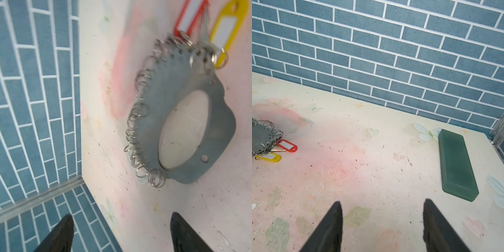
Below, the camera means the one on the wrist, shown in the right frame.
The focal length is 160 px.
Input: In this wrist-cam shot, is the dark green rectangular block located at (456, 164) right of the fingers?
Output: yes
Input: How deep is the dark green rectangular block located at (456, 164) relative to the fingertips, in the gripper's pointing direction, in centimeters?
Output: around 23.5 centimetres
